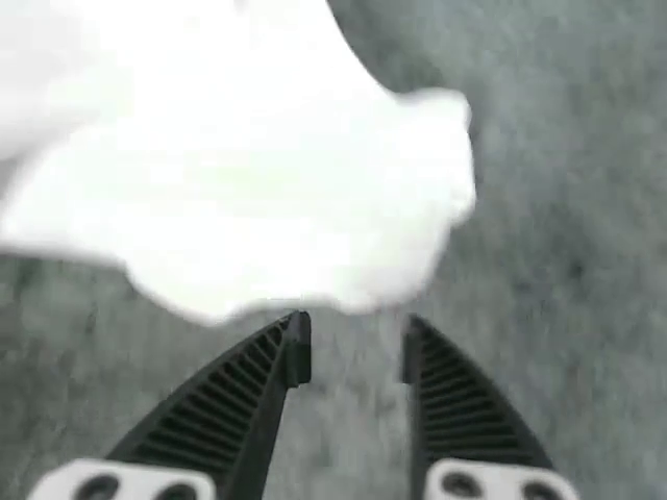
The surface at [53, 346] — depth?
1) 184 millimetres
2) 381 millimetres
1)

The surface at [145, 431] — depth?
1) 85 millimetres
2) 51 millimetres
1)

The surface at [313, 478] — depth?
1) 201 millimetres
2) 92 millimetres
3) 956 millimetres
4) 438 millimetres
1)

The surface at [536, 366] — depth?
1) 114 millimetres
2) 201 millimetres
2)

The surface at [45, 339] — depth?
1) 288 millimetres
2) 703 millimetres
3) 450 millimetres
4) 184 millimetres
4)

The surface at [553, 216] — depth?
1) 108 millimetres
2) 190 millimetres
2)

